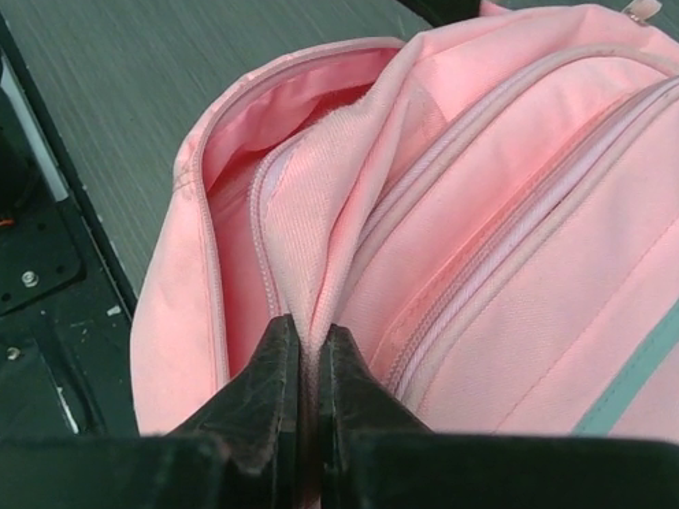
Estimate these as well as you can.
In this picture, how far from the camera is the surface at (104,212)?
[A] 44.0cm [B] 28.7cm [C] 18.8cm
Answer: A
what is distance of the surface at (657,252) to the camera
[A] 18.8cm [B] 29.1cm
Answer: A
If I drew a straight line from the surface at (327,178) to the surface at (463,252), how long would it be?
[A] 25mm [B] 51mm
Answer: B
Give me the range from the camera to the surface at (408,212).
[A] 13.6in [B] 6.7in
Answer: B
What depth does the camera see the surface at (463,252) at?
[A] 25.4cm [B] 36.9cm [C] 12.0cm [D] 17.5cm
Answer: D
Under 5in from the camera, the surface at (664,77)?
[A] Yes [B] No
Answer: B
